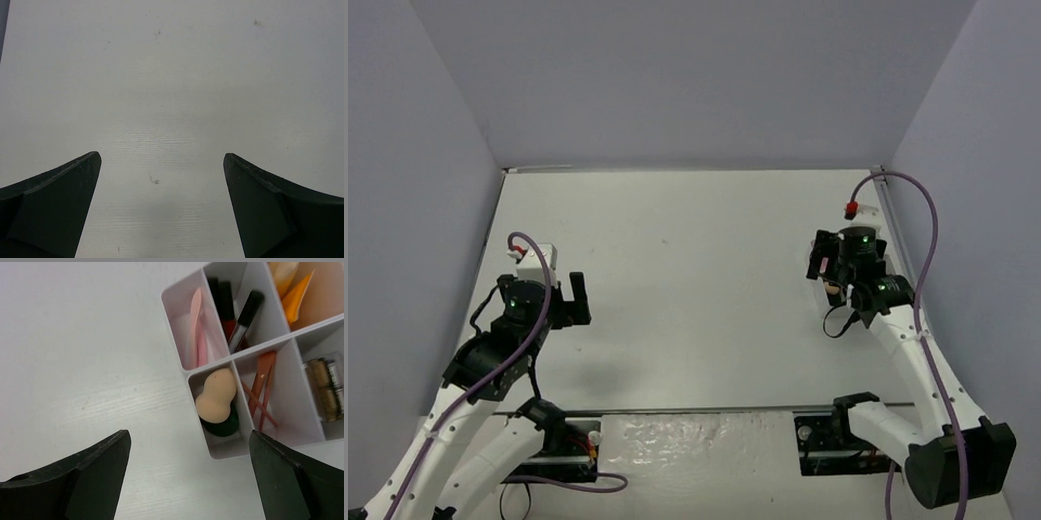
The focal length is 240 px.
Lateral offset direction of the white tray at (221, 452) relative to the TCP: left or right? right
So is the beige sponge at (215, 394) left of the fingers, or right of them? right
How far does the TCP still need to travel forward to reach the level of the white tray at (221, 452)? Answer in centimetres. 4.6 cm
What is the depth gap between the gripper fingertips and the beige sponge at (215, 394), along the approach direction only? Answer in centimetres. 7.4 cm
